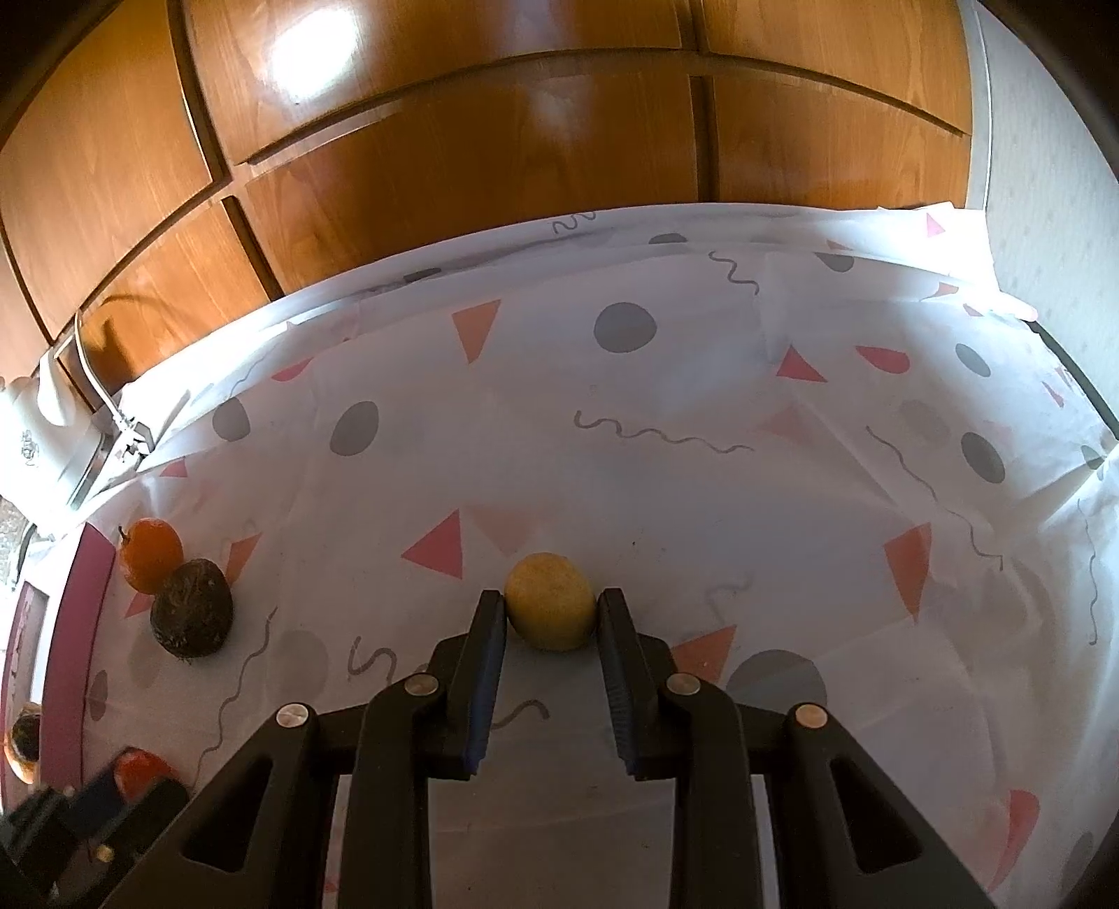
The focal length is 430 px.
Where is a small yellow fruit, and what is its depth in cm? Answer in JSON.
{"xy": [550, 600], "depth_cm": 11.5}
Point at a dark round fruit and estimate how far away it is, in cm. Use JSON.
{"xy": [192, 610], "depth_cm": 12.1}
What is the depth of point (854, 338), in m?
0.186
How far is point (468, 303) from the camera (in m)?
0.205
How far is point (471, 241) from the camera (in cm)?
28.9
